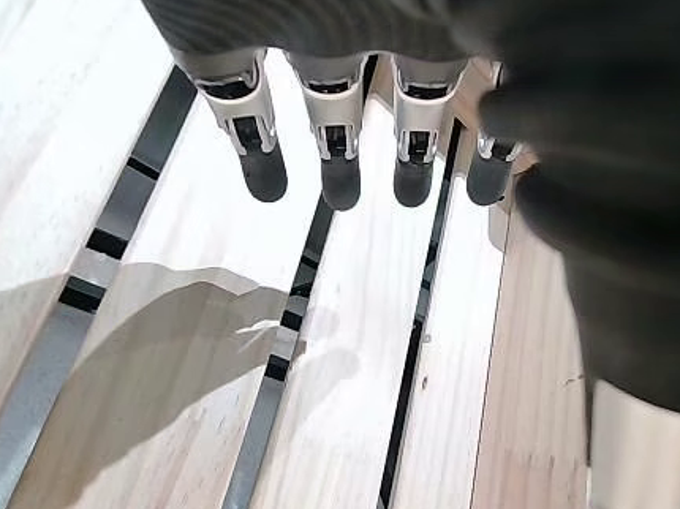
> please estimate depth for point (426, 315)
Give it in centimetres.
25.4 cm.
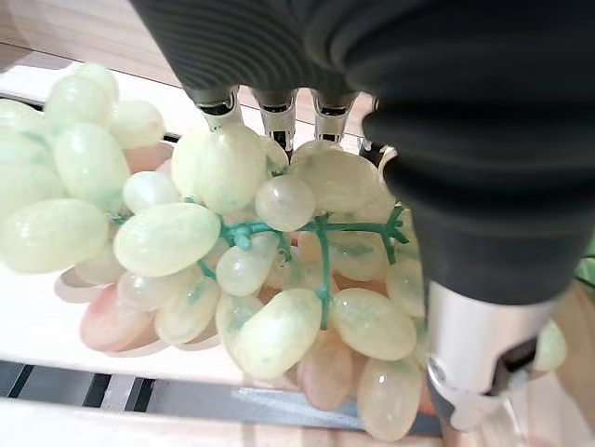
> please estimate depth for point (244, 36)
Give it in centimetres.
6.5 cm.
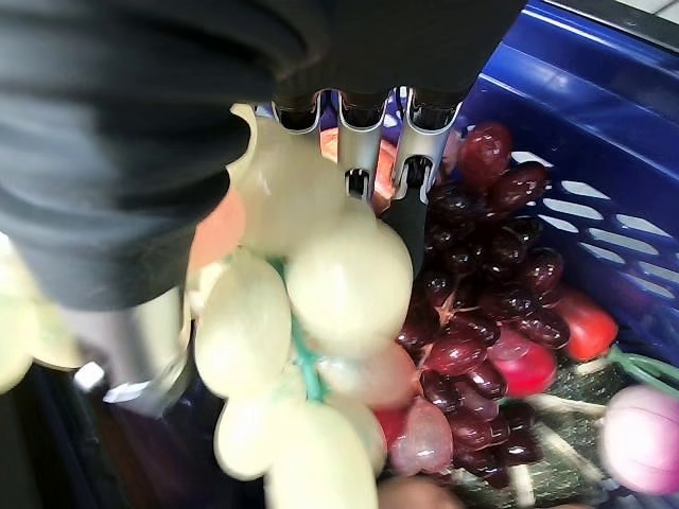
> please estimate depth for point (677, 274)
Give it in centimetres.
18.5 cm.
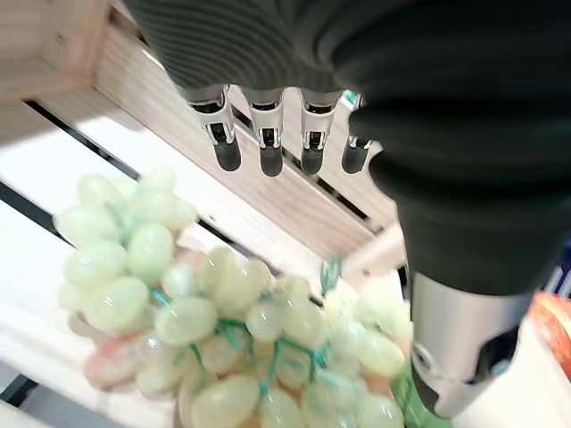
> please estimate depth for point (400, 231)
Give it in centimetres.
27.9 cm.
